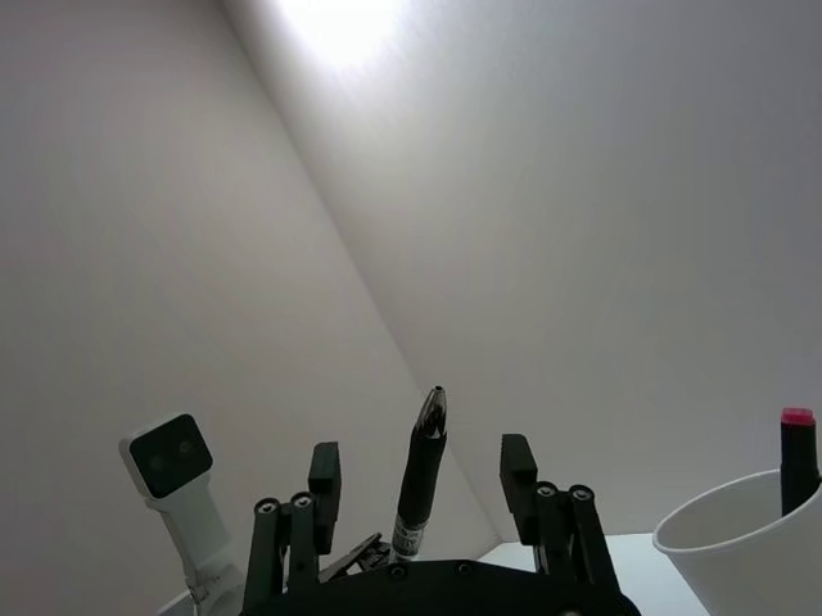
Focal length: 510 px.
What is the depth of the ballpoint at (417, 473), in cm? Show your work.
Physical size ~ 1.1 cm
Edge pixels: (405, 471), (437, 478)
Size in the image = sqrt((437 - 405)**2 + (478 - 471)**2) = 33 px
Distance = focal length * physical size / size in the image = 510 * 1.1 / 33 = 17.0 cm
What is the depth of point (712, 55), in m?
0.39
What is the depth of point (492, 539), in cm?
91.4
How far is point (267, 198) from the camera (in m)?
0.86
